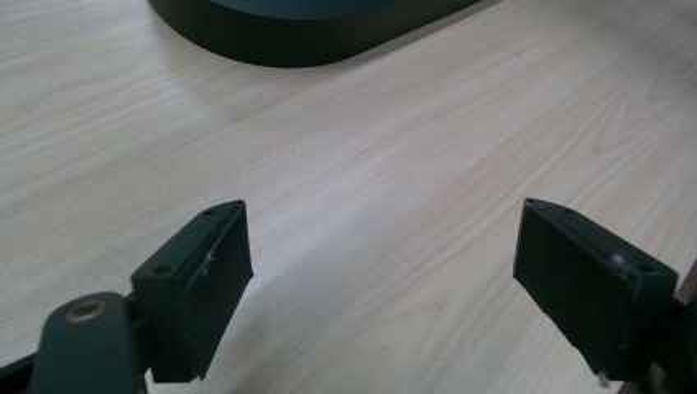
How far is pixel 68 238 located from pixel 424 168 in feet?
0.487

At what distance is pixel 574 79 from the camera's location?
234mm

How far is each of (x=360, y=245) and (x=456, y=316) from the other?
0.154 feet

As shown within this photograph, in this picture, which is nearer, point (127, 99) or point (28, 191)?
point (28, 191)

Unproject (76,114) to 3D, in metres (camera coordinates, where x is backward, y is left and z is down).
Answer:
(-0.151, 0.116, -0.036)

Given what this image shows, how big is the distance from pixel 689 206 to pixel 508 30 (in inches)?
5.99

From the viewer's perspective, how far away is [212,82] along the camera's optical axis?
173mm

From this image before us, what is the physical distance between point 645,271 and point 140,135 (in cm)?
17.2

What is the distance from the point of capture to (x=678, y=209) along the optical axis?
0.641 feet

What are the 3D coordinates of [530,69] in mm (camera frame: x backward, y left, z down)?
(-229, -117, -82)

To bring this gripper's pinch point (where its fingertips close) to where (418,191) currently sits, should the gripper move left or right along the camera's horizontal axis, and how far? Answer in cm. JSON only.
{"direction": "right", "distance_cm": 2.3}

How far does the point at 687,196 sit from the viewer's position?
0.662 feet

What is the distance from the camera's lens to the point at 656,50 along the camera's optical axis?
27.4 cm

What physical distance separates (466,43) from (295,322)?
0.653ft

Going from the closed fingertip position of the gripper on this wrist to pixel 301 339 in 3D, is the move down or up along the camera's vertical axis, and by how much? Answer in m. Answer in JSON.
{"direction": "down", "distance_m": 0.043}

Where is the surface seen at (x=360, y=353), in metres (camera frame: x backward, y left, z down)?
(-0.128, -0.004, 0.056)

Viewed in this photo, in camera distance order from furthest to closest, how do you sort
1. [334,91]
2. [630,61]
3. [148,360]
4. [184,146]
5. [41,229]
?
[630,61] > [334,91] > [184,146] > [41,229] > [148,360]

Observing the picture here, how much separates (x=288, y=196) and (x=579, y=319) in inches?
4.36

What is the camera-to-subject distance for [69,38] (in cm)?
16.8

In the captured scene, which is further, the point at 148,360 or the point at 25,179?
the point at 25,179

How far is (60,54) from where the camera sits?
0.162 m

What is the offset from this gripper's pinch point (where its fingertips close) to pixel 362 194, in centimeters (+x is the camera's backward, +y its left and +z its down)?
(-4.7, 0.3, -0.9)

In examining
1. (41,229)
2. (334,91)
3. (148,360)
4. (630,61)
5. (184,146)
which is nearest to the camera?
(148,360)

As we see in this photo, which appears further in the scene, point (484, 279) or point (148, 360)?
point (484, 279)

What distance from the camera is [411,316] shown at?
13.8cm

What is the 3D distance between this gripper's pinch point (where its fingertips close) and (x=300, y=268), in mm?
43

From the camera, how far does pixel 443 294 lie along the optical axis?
0.475 feet
